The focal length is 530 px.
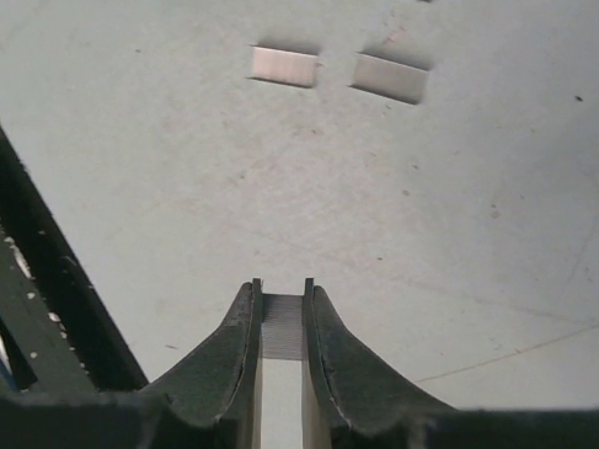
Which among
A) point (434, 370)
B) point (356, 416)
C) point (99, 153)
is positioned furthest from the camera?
point (99, 153)

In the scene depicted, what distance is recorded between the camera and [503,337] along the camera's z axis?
8.21 inches

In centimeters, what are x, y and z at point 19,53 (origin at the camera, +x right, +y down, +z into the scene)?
(-13.3, -8.1, 24.9)

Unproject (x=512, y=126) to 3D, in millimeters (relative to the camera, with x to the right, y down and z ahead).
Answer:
(75, -34, 188)

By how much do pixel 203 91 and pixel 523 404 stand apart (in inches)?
7.22

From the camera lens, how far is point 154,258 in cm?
25.5

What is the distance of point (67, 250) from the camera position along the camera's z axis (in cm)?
28.1

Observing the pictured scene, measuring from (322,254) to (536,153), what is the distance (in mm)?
90

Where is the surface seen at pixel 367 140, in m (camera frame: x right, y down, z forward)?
(0.026, -0.032, 0.206)

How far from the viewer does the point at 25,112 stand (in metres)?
0.258

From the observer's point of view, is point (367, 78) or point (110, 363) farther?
point (110, 363)

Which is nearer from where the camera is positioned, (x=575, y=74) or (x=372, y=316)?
(x=575, y=74)

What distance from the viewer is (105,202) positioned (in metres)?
0.256

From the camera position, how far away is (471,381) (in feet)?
0.715

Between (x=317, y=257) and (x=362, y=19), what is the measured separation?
9.5 cm

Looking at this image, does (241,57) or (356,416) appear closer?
(356,416)

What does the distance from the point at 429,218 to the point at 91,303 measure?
18.6 cm

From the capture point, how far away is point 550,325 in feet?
0.660

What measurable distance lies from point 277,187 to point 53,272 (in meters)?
0.146

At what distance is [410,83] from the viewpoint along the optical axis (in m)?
0.195

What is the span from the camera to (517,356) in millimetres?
209

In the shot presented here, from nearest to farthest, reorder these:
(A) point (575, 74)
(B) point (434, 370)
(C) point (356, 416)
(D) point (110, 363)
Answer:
(C) point (356, 416), (A) point (575, 74), (B) point (434, 370), (D) point (110, 363)

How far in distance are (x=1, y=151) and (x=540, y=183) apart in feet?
0.857
